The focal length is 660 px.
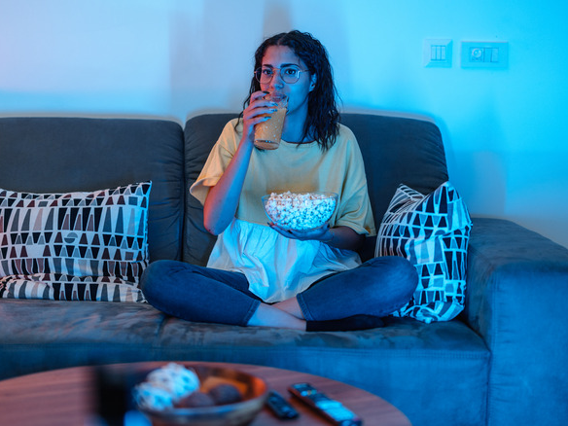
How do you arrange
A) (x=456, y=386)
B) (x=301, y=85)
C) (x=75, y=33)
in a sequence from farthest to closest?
(x=75, y=33) → (x=301, y=85) → (x=456, y=386)

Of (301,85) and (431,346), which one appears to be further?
(301,85)

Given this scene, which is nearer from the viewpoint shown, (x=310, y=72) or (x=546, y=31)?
(x=310, y=72)

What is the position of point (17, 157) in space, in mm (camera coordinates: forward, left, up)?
(2081, 850, 179)

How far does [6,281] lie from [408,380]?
1181 millimetres

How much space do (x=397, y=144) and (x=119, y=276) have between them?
39.2 inches

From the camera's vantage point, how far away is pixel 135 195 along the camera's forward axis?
1985 millimetres

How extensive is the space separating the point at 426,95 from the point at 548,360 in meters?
1.18

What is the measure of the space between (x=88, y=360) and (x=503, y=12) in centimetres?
185

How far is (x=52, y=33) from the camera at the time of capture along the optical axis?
2343 mm

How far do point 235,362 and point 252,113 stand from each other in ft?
2.04

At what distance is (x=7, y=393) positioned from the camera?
1017 mm

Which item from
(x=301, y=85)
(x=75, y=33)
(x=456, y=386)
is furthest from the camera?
(x=75, y=33)

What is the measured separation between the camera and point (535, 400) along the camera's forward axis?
1.52 metres

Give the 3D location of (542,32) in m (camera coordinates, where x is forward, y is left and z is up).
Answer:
(2.40, -0.92, 0.65)

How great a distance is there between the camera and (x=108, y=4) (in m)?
2.34

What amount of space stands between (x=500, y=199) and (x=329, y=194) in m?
1.05

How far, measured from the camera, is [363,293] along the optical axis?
1.62 m

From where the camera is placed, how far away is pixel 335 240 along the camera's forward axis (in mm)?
1900

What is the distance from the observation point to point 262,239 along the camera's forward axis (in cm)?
192

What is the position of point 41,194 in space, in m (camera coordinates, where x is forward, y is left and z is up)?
(2.03, 0.76, 0.06)

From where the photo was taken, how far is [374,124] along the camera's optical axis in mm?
2229

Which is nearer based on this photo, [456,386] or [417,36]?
[456,386]
